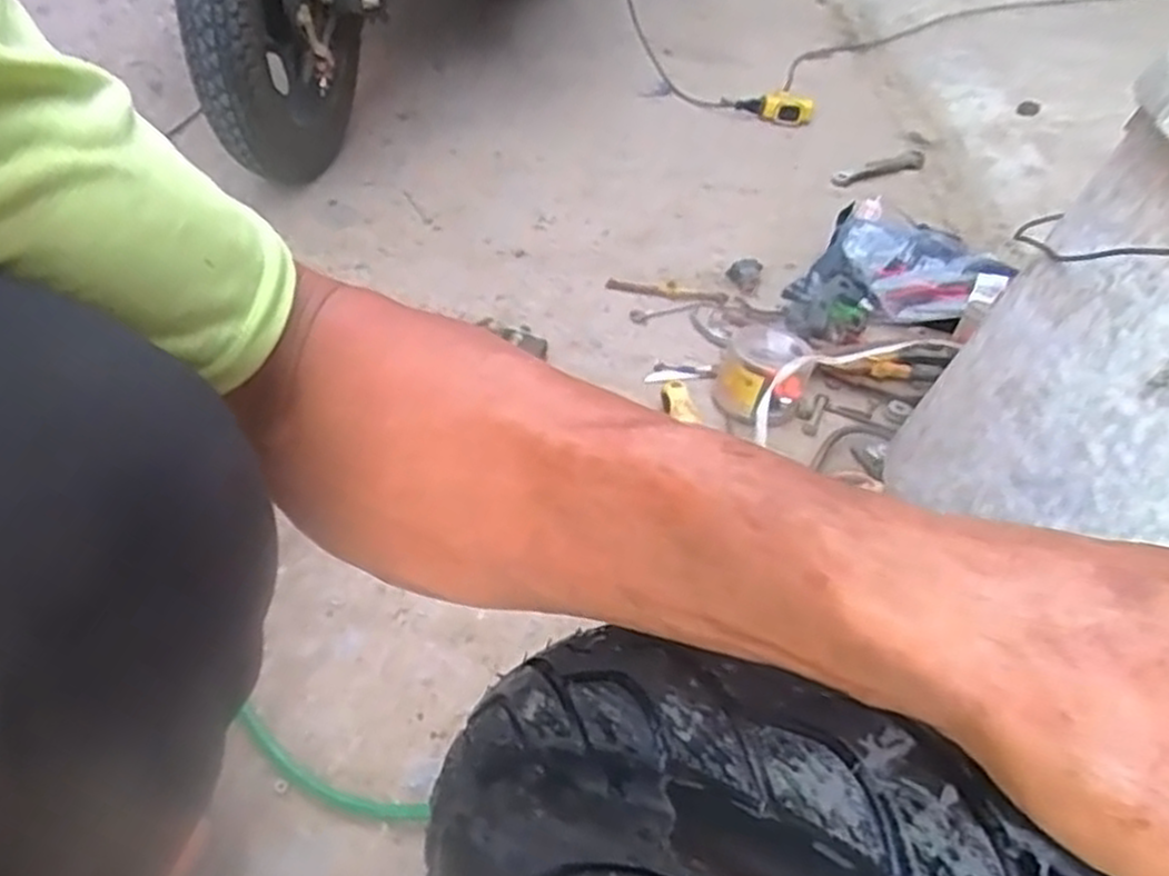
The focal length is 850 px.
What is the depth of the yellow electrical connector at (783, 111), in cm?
147.0
